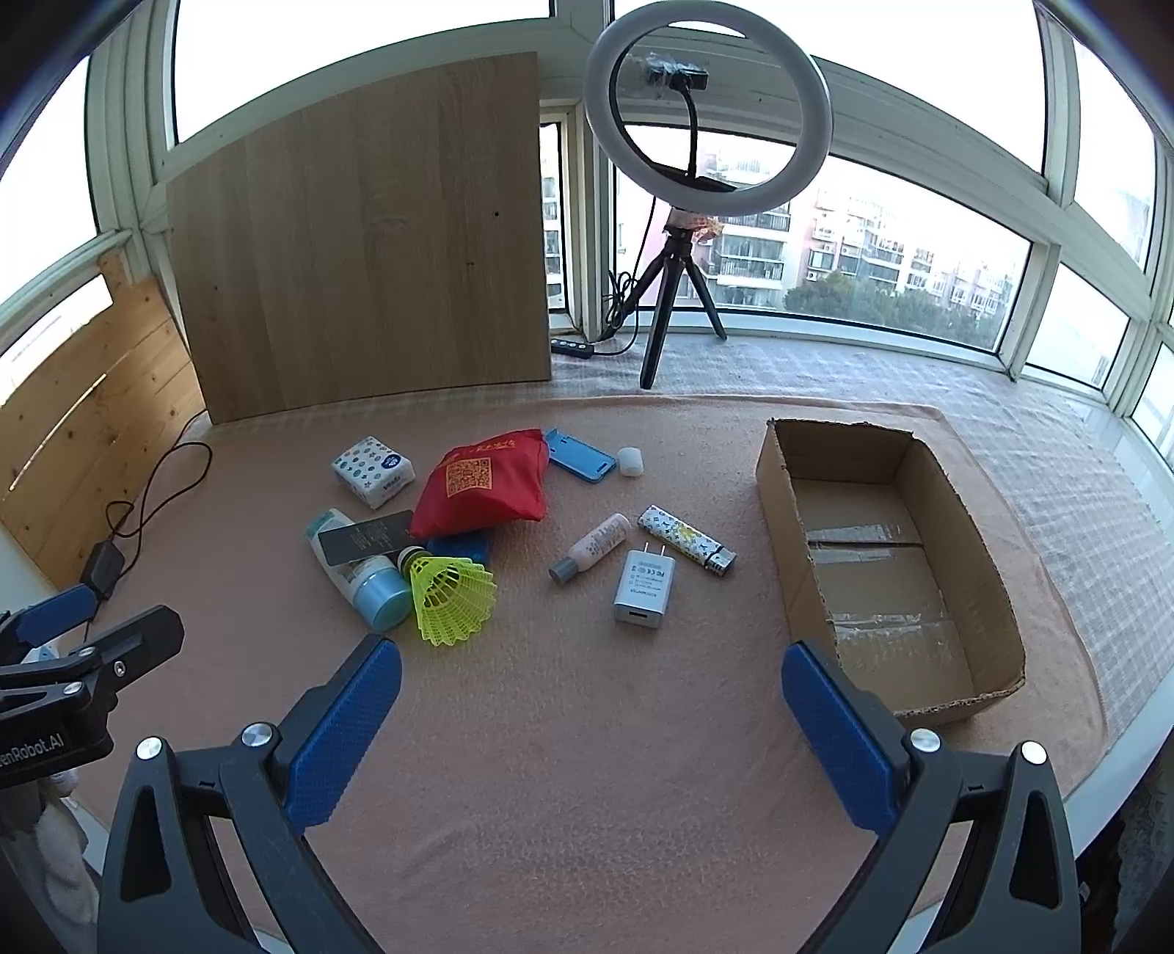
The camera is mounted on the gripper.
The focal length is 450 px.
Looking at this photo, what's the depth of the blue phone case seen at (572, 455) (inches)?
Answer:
16.7
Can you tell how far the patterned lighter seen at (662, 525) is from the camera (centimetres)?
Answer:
35.7
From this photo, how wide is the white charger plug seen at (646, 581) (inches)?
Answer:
1.4
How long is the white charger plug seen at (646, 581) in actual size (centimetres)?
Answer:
5.1
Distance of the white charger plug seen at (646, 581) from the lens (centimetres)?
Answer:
30.5
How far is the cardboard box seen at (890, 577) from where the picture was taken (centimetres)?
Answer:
31.5
